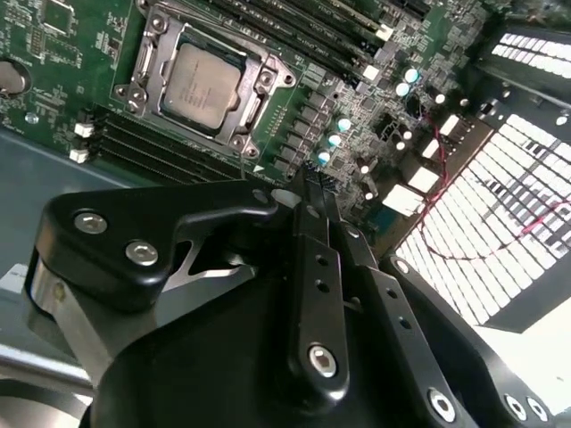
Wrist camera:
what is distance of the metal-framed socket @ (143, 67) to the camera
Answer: 21.6 cm
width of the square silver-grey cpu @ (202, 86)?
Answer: 4.3 cm
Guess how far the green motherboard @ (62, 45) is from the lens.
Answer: 21.6 cm
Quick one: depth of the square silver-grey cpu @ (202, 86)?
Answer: 22.0 cm
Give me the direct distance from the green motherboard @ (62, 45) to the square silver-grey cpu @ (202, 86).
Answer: 8.9 cm
